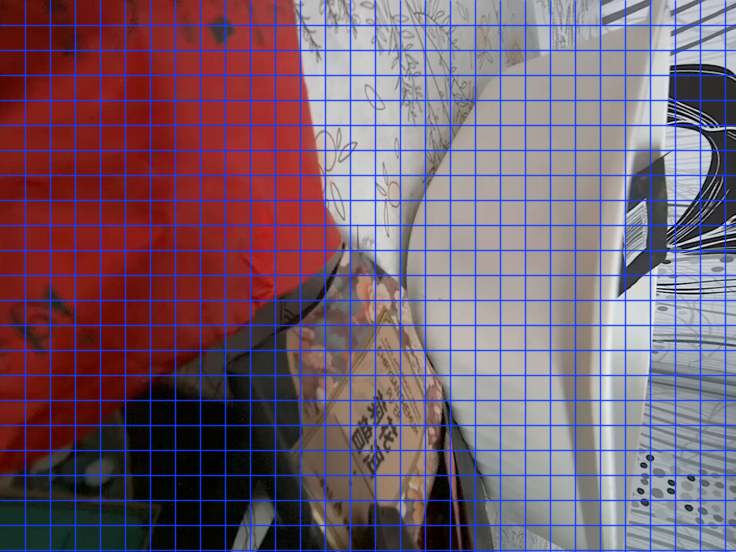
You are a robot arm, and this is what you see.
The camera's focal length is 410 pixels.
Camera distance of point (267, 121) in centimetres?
6.5 centimetres

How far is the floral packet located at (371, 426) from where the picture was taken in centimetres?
10.0 centimetres

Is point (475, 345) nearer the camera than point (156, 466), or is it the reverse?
point (156, 466)

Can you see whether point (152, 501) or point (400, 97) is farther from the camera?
point (400, 97)

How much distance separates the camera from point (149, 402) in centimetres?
7.2 centimetres

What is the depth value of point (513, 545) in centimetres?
30.9 centimetres

